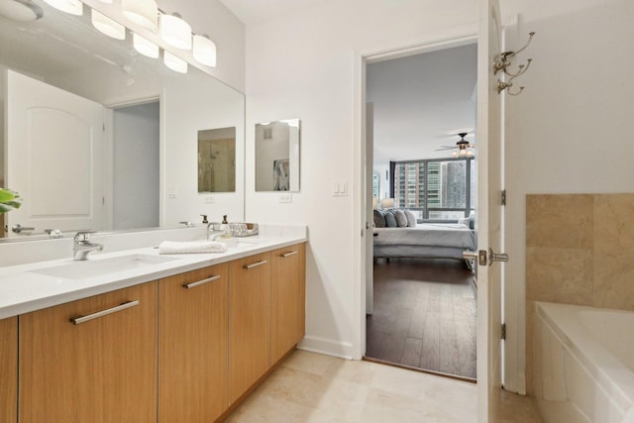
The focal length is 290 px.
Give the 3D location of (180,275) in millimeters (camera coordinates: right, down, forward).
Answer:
(-515, 243, 1107)

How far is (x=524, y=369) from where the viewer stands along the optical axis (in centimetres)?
165

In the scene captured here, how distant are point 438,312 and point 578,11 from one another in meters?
2.42

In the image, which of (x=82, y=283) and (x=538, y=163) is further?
(x=538, y=163)

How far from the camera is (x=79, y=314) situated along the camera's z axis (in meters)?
0.80

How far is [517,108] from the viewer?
5.39 feet

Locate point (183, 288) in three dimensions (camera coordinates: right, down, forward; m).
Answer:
(-0.51, 0.29, 1.12)

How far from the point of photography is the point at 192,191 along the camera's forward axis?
2.01m

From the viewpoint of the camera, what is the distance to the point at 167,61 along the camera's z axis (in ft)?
5.79

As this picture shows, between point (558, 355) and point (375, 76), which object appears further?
point (375, 76)

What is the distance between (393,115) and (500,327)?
12.4ft

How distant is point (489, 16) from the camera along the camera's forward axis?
104 cm

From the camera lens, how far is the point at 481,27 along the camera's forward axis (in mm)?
1007

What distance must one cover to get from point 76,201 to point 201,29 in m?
1.36

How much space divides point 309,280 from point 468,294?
224 centimetres

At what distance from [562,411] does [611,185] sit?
43.9 inches

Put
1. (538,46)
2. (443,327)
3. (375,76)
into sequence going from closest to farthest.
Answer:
(538,46)
(443,327)
(375,76)

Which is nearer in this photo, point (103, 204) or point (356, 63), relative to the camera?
point (103, 204)

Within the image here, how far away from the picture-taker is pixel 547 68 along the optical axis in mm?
1589

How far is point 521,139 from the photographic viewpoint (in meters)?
1.64

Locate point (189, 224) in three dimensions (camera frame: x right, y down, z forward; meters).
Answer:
(-0.87, 0.09, 2.00)

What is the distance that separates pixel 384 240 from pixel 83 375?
4.79 metres

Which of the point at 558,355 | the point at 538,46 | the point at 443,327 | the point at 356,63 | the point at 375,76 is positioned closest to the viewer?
the point at 558,355
